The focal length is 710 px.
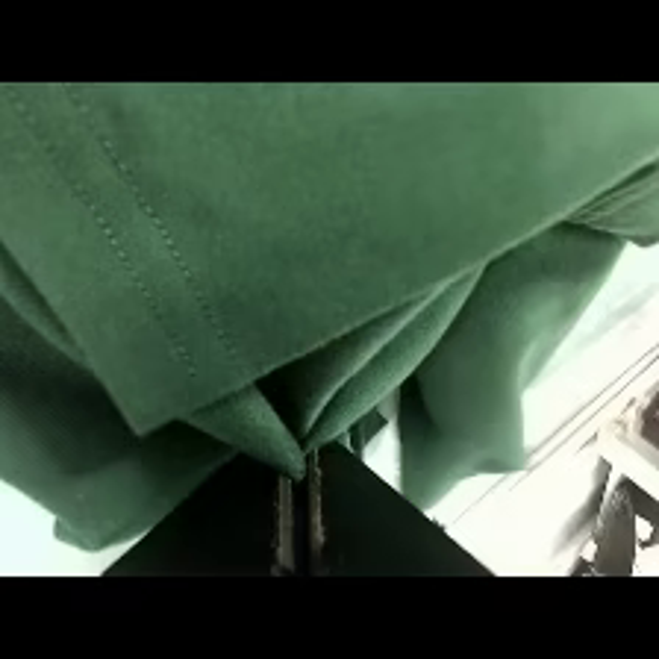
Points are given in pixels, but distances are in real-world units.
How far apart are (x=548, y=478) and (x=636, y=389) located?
0.11m

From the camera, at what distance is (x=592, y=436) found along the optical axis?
489 mm

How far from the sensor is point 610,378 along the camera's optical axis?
19.23 inches

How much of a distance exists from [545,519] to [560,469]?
0.149ft

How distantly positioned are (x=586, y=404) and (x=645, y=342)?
0.268 feet

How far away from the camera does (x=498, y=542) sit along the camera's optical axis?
450 mm

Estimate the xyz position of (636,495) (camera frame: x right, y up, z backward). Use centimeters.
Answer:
(26.5, -12.5, -56.9)

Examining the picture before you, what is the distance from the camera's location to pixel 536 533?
49.8cm

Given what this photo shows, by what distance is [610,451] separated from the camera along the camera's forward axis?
0.49 metres

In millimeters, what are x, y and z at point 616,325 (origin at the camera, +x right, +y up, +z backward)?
(202, 10, -461)

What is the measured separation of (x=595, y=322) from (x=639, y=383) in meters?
0.12

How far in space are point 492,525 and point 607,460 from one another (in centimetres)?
12.5

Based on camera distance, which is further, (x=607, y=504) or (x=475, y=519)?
(x=607, y=504)

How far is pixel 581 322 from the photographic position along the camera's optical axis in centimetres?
41.7

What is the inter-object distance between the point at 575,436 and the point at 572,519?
105 millimetres

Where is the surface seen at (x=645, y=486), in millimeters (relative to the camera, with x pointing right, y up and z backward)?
(233, -101, -486)

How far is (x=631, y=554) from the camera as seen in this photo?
0.56 metres

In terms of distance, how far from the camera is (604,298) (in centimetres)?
42.9

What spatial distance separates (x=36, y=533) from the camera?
19.9 centimetres
